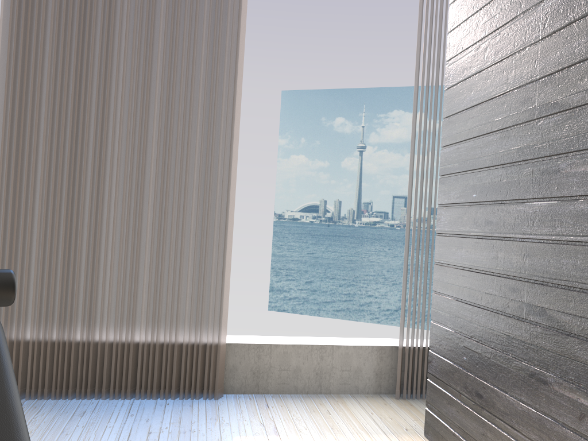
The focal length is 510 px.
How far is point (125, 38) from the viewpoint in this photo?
8.00ft

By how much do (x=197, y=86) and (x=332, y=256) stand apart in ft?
99.3

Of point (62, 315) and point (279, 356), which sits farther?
point (279, 356)

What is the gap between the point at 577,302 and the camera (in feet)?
4.53

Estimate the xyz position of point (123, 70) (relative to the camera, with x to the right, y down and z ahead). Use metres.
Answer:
(-0.82, -0.72, 2.44)

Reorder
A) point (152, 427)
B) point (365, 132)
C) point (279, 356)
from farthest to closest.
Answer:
point (365, 132)
point (279, 356)
point (152, 427)

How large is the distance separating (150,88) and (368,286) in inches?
1184

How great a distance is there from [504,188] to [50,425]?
2.00m

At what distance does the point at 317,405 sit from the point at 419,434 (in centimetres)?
52

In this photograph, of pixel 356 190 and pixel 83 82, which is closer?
pixel 83 82

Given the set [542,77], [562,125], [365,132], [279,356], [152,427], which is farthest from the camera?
[365,132]

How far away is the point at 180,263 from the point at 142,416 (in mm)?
706

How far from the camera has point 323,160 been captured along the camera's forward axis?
32.9 m

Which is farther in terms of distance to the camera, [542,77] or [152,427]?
[152,427]

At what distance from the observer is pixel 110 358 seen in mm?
2447

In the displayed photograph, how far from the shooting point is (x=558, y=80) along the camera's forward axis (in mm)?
1512

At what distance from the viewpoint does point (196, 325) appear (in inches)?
98.4

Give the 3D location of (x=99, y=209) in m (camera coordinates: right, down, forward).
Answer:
(-0.92, -0.05, 2.42)

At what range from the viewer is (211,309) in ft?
8.25

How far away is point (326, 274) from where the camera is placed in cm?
3263

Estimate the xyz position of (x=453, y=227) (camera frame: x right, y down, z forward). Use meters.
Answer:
(0.65, 0.03, 2.08)

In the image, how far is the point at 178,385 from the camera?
251 cm

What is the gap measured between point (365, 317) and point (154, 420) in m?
30.3
